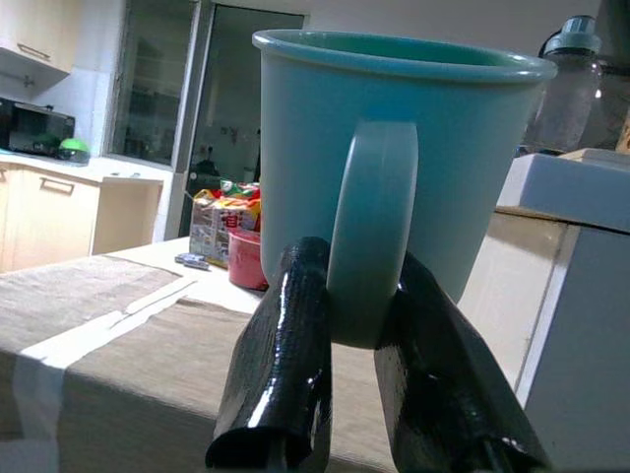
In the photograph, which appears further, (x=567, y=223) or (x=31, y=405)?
(x=31, y=405)

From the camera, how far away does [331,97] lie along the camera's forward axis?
3.50 inches

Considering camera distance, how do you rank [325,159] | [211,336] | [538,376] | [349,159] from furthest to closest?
[211,336], [538,376], [325,159], [349,159]

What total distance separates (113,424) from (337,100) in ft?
1.133

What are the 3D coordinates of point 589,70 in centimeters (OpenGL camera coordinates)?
(37.4, 22.1, -54.2)

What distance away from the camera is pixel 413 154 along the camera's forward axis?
0.233 ft

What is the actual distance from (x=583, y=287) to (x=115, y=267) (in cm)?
60.5

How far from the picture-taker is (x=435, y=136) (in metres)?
0.087

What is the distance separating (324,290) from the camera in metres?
0.071

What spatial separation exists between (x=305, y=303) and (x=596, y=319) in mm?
253

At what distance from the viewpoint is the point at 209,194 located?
799mm

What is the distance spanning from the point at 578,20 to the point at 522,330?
0.524 metres

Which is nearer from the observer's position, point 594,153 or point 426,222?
point 426,222

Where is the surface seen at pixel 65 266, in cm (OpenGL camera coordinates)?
(-36.0, -4.9, -57.6)

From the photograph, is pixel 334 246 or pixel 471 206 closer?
pixel 334 246

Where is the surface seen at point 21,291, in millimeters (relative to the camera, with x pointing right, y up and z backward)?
(-340, -68, -463)

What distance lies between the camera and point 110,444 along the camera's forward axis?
0.330 meters

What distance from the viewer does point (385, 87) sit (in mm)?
82

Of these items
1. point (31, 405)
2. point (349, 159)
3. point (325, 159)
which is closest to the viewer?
point (349, 159)

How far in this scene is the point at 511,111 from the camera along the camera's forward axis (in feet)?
0.308

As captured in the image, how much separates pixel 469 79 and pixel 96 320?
1.503 feet

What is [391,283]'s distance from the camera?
0.069 meters

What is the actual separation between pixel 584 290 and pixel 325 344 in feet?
0.810
